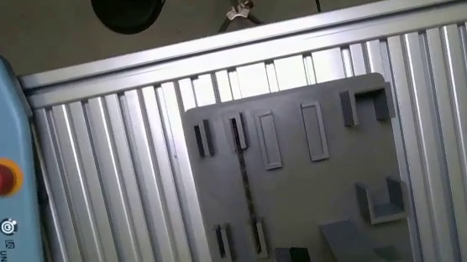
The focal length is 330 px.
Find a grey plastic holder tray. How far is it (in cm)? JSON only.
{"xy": [315, 143], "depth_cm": 33.0}
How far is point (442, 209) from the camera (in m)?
0.346
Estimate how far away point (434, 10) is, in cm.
33.2
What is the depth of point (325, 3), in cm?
109.9
